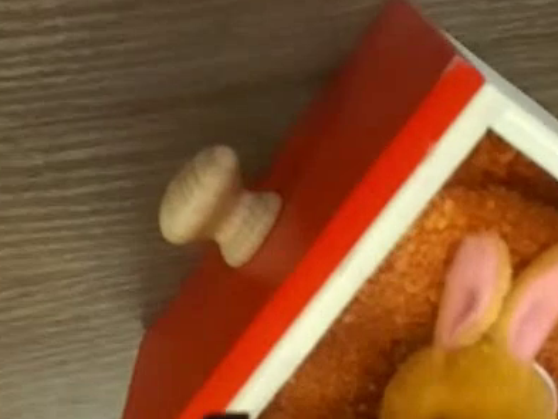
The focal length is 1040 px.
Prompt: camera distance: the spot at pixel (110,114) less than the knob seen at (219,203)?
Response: Nope

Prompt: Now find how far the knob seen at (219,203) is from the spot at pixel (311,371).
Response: 45 mm

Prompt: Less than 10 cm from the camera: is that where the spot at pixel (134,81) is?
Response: Nope

